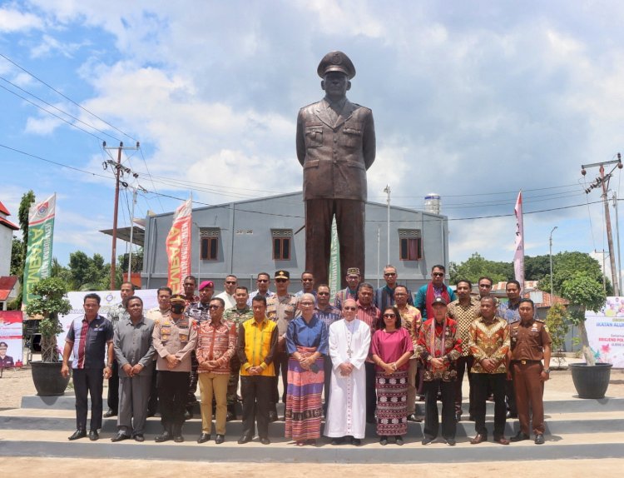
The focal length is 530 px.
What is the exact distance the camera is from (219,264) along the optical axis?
2414 cm

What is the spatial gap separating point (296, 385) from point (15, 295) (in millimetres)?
28197

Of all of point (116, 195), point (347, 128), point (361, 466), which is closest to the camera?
point (361, 466)

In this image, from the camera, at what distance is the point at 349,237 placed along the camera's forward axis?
652 centimetres

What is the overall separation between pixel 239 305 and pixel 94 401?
5.88 ft

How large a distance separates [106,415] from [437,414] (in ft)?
12.0

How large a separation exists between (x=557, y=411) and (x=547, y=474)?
6.60 feet

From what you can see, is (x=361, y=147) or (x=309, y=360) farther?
(x=361, y=147)

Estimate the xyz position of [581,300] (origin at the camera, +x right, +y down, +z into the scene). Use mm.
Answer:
(4908, 1115, 9633)

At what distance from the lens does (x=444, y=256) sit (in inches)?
945

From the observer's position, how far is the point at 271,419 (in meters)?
5.78

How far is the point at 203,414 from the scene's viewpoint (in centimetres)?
532

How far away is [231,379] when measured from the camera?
571 cm

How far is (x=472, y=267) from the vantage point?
166 ft

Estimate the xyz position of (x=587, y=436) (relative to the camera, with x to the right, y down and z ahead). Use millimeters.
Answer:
(2968, 2126, 5684)

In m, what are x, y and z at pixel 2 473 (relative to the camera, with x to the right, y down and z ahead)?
(-2.76, 2.09, 4.72)

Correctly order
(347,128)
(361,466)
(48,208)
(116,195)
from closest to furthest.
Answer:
(361,466), (347,128), (48,208), (116,195)

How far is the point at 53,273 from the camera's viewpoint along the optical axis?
1259 inches

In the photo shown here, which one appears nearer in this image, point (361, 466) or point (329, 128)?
point (361, 466)

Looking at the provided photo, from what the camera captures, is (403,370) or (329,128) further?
(329,128)

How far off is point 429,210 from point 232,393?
2237cm

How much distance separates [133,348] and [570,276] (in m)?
8.53

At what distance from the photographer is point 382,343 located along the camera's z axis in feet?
17.4
